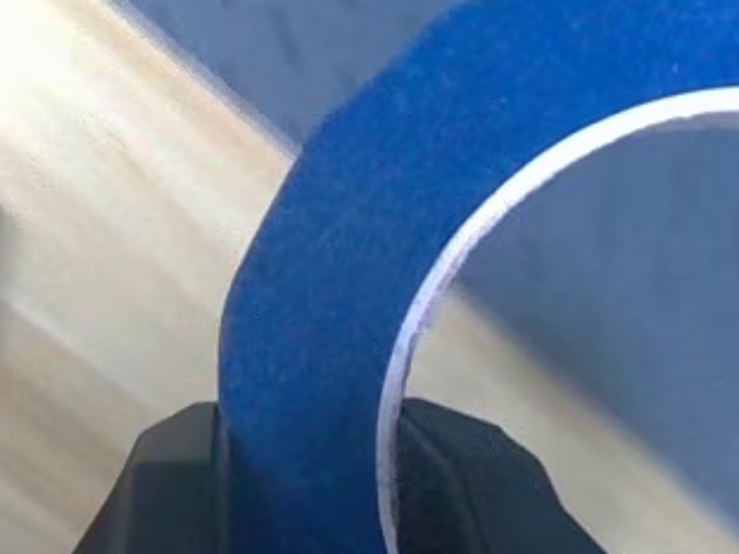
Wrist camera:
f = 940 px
Q1. distance camera point column 576, row 543
(in centimeters)
A1. approx. 7.5 cm

Q2. distance camera point column 310, row 312
(in centimeters)
A2. approx. 9.9 cm

Q3. distance camera point column 718, row 27
(in centimeters)
A3. approx. 10.9 cm

Q4. distance camera point column 336, row 543
(in centimeters)
A4. approx. 9.3 cm

Q5. distance camera point column 474, row 177
(in centimeters)
A5. approx. 10.4 cm

Q6. distance camera point column 267, row 250
(in centimeters)
A6. approx. 10.0 cm

Q7. Please report the distance between the lens and point column 357, row 436. (in centimeters)
A7. approx. 9.6 cm

